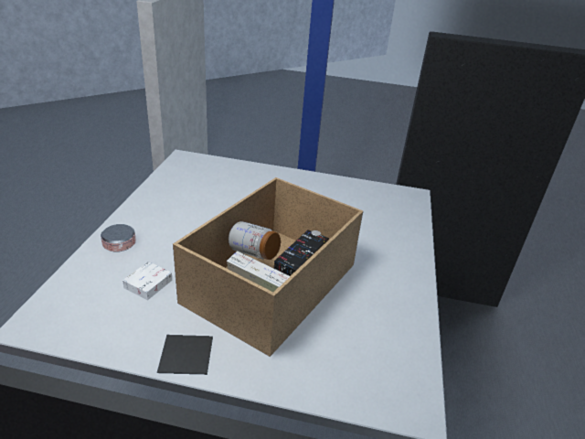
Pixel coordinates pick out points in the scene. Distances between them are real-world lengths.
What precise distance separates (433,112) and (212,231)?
1172 millimetres

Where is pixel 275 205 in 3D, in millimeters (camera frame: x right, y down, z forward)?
(-46, -39, 1320)

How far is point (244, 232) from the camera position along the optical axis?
109.6cm

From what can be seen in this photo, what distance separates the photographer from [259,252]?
1.079 meters

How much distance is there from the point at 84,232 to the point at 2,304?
1.917ft

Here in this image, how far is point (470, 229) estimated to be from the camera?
7.019 feet

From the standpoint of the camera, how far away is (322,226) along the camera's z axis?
4.132 ft

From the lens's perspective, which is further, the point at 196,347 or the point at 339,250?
the point at 339,250

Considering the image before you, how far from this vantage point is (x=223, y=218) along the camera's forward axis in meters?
1.127

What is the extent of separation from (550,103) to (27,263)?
2.415 metres

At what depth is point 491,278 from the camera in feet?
7.398

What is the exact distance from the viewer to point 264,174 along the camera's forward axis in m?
1.648

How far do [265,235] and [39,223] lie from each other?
2.053 metres

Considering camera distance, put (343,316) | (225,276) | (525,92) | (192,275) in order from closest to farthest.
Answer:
(225,276) < (192,275) < (343,316) < (525,92)

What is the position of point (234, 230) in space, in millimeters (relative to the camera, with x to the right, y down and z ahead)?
(-134, 26, 1110)

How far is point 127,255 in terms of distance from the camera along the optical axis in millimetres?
1233

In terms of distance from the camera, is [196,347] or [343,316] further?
[343,316]

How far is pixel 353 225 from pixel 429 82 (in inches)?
37.62

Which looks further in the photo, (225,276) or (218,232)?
(218,232)

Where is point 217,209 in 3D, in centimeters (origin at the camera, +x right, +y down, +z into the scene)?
(-22.6, -2.9, 144.1)

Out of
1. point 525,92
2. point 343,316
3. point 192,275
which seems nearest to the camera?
point 192,275

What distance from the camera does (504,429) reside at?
1785 mm

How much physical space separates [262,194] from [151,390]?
3.342 feet
